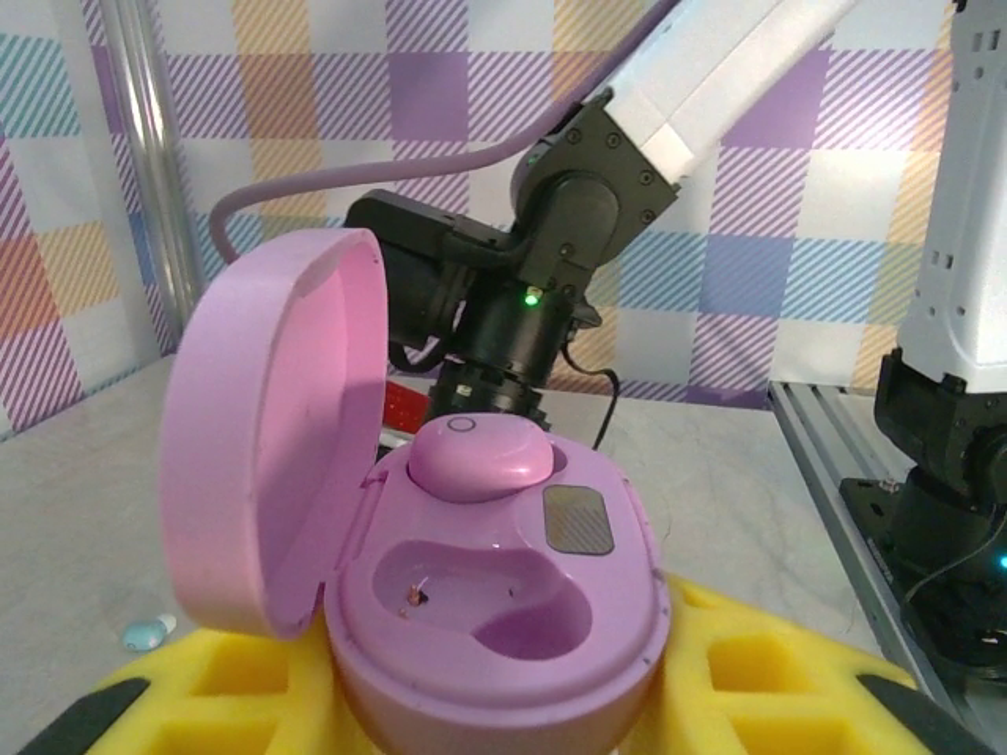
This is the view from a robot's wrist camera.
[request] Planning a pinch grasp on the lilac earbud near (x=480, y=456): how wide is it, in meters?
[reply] Looks like 0.020 m.
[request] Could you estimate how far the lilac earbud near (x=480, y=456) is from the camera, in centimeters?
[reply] 8.2 cm.
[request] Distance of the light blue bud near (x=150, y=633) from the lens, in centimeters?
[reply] About 34.4 cm.
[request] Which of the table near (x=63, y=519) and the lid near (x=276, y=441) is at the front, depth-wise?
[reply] Should be the lid.
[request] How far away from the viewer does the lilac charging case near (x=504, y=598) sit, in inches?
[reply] 2.8 in from the camera.
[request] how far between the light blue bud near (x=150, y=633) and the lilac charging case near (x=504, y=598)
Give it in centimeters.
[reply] Straight line: 35.6 cm.
